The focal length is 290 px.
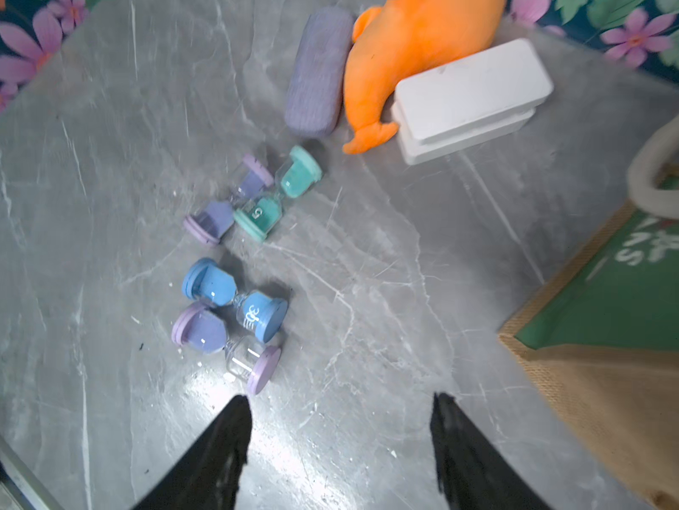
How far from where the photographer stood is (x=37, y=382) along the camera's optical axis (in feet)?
1.02

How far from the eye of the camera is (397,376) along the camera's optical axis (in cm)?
29.1

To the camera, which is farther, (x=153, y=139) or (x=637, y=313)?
(x=153, y=139)

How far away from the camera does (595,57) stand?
1.117 ft

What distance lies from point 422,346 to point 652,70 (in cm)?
37.6

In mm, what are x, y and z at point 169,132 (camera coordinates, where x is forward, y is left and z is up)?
(367, 228, 153)

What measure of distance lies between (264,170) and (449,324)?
247 millimetres

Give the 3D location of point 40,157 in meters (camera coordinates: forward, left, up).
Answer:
(0.374, 0.416, 0.126)

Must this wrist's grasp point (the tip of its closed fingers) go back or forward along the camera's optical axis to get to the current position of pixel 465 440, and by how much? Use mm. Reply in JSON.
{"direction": "back", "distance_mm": 18}

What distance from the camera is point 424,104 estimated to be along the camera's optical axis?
0.939ft

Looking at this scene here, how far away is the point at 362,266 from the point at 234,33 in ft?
1.18

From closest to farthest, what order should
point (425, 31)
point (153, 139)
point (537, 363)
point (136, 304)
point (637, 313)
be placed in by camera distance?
point (637, 313) < point (537, 363) < point (425, 31) < point (136, 304) < point (153, 139)

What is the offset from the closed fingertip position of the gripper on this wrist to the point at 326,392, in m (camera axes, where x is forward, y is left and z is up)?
(0.197, 0.014, -0.080)

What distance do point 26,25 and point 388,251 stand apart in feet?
1.98

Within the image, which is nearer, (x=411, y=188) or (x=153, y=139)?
(x=411, y=188)

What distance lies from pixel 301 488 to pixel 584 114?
0.48 metres

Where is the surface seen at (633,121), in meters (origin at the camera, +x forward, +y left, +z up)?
(0.331, -0.327, 0.139)

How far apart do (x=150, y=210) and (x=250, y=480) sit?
30.6 centimetres

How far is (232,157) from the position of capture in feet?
1.16

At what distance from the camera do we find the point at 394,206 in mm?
325

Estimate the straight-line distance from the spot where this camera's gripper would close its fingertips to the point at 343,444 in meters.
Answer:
0.22

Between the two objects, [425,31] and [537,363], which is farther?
[425,31]

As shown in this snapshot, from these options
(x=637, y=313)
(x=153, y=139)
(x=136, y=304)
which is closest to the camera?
(x=637, y=313)

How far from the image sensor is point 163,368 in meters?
0.31

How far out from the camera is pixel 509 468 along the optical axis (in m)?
0.07

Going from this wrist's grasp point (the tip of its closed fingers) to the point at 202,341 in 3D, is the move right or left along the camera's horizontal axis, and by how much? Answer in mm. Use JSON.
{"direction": "left", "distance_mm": 138}

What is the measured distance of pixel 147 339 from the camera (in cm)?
31.4
